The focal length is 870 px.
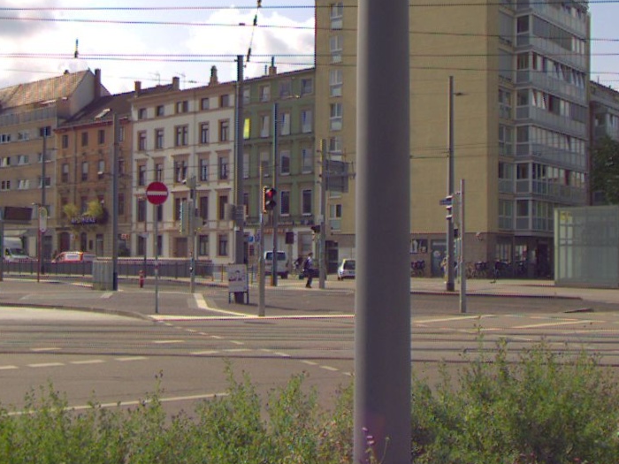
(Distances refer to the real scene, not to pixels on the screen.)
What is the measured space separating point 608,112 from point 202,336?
246 feet

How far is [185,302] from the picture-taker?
23218mm

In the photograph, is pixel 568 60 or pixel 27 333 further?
pixel 568 60

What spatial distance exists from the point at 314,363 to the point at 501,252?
57.4 m

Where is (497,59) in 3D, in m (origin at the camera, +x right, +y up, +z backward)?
(13.88, 12.46, -67.14)

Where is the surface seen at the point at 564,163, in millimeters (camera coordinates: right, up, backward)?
(20782, 5416, -74126)

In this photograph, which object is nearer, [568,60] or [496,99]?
[496,99]

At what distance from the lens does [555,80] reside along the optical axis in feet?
238

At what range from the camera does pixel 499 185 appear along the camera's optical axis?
6700cm

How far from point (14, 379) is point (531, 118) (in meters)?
62.9

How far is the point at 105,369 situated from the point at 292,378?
236 centimetres

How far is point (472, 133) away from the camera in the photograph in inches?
2590

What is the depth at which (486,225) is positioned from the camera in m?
65.4

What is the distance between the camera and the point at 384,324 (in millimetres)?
18191

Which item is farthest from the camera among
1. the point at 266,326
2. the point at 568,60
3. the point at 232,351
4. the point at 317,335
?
the point at 568,60

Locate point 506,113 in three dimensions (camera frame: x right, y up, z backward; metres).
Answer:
(14.79, 8.66, -68.12)

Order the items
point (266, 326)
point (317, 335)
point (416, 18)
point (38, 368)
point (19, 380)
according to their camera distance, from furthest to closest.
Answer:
point (266, 326), point (317, 335), point (38, 368), point (19, 380), point (416, 18)

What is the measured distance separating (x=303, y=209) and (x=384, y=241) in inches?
336

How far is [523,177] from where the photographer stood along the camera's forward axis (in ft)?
224

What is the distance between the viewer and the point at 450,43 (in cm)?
463

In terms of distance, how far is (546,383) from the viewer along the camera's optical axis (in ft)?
20.5

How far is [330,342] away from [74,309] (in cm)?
845
